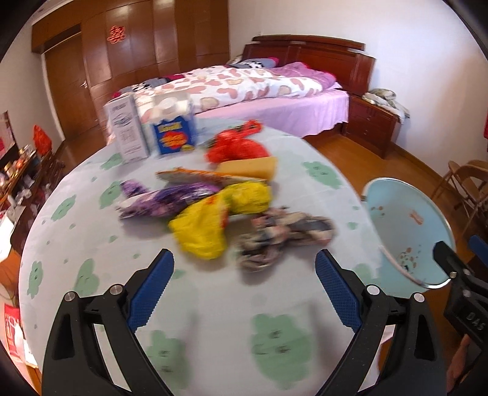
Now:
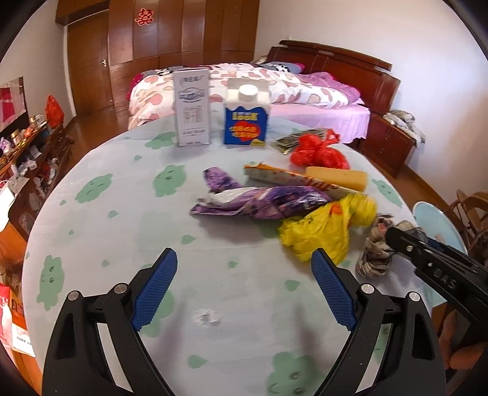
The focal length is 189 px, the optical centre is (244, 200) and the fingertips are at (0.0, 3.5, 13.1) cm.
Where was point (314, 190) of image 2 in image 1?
[204, 185]
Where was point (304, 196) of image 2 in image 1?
[189, 192]
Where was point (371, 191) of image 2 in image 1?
[297, 176]
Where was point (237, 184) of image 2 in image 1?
[146, 190]
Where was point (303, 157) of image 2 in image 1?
[215, 153]
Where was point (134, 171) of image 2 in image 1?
[89, 191]
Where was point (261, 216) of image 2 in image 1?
[156, 215]
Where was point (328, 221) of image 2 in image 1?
[202, 213]
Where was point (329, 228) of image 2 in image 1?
[203, 220]
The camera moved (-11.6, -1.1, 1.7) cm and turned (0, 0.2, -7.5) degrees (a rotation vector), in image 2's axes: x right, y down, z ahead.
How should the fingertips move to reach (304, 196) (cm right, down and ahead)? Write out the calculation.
In image 1: (189, 192)
Lens distortion: small
Without the rotation = (189, 192) rotated by (0, -0.2, 7.5) degrees = (190, 185)
Disparity in x = 190 − 304 = -114 px
Pixels from centre = 190 − 244 = -54 px
Depth = (focal length × move right − pixels from centre × move ahead) / disparity = (189 × (-11.6) − (-54) × 1.7) / (-114) = (-2192.4 − (-91.8)) / (-114) = -2100.6 / (-114) = 18.4 cm
Right of the camera ≈ 6.1 cm
Down from the camera ≈ -0.4 cm
Offset = (right, down, depth) − fingertips = (6.1, -0.4, 18.4) − (0.0, 3.5, 13.1) = (6.1, -3.9, 5.3) cm
Between the fingers? no
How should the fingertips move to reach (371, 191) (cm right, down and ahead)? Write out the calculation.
In image 1: (297, 176)
Lens distortion: too large to triangulate
Depth ≈ 23.7 cm
Right of the camera ≈ 19.3 cm
Down from the camera ≈ -1.3 cm
Offset = (right, down, depth) − fingertips = (19.3, -1.3, 23.7) − (0.0, 3.5, 13.1) = (19.3, -4.8, 10.6) cm
Between the fingers? no
